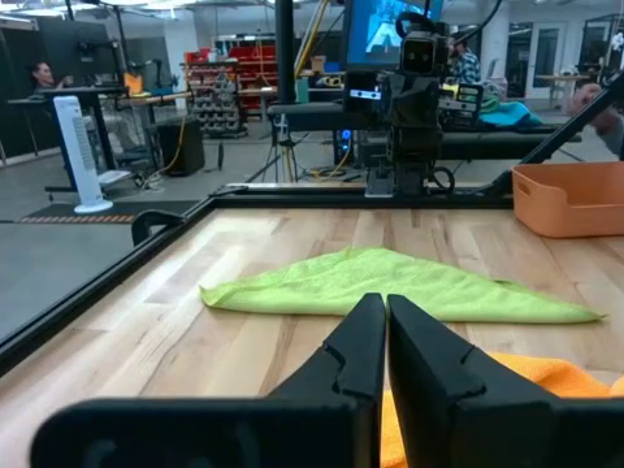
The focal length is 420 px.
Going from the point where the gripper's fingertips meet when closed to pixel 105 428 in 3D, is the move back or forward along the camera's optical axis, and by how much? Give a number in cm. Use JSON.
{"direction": "back", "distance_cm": 7.2}

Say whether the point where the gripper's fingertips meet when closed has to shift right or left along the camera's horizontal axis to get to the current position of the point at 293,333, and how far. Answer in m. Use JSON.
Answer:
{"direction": "left", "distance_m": 0.035}

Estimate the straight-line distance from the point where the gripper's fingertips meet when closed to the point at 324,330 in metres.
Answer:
0.279

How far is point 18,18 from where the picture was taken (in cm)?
412.8

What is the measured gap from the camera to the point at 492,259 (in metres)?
0.487

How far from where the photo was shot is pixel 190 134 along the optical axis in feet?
12.302

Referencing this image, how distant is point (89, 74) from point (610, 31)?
14.651 ft

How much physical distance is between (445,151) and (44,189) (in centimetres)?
338.2

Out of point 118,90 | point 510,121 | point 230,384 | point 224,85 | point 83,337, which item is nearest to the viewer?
point 230,384

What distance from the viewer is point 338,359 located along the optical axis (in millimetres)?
69

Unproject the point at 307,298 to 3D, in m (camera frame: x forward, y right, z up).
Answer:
(0.418, -0.004, -0.064)

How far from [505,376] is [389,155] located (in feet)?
2.279

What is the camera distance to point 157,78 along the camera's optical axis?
4.114 metres

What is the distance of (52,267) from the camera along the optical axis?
224.4 cm

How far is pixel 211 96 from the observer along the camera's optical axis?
440.1 cm

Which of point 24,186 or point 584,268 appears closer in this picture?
point 584,268

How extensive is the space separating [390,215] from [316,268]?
193 millimetres

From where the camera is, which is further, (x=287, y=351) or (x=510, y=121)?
(x=510, y=121)

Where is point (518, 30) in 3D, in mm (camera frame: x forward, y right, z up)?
(3775, 1922, 1900)

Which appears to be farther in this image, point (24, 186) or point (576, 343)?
point (24, 186)

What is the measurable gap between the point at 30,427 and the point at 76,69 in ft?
11.850

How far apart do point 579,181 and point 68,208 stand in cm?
317.1

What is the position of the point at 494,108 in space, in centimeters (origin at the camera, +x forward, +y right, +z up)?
(103.2, 46.3, 31.8)

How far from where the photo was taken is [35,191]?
341.2 centimetres

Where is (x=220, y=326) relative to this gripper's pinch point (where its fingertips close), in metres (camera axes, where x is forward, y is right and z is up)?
(0.294, -0.104, -0.067)

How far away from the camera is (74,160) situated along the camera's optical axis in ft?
10.078

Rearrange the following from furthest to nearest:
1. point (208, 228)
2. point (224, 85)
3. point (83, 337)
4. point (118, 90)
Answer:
point (224, 85) → point (118, 90) → point (208, 228) → point (83, 337)
